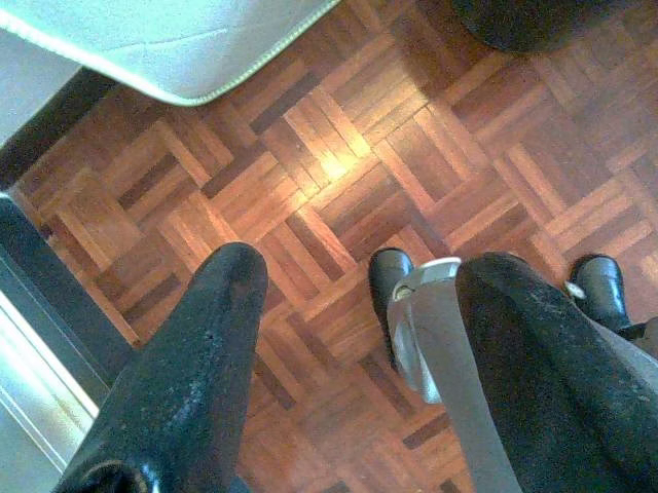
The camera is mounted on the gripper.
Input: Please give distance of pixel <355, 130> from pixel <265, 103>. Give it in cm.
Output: Estimated: 14.7 centimeters.
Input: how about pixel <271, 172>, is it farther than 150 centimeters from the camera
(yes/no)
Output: No.
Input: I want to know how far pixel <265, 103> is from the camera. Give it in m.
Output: I'd say 0.645 meters.
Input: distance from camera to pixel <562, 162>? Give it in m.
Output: Roughly 0.621 meters from the viewpoint.
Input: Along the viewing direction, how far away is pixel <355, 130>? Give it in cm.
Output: About 64.0 centimeters.
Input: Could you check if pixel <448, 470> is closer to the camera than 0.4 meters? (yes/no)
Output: No.
